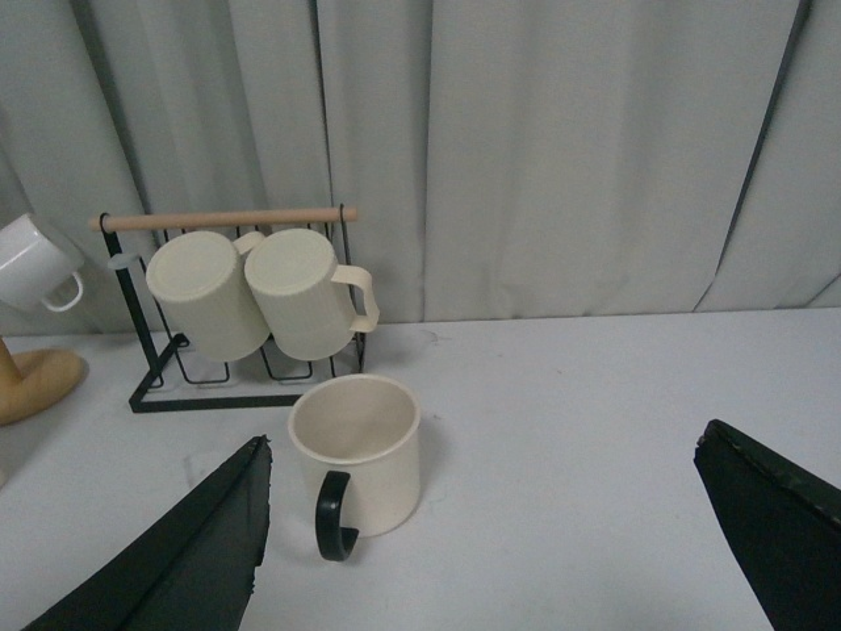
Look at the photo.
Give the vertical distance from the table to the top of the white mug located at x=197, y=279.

About 17.1 cm.

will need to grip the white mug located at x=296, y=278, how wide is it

About 8.7 cm.

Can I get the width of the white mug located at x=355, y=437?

About 8.0 cm.

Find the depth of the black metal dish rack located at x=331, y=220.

About 47.4 cm.

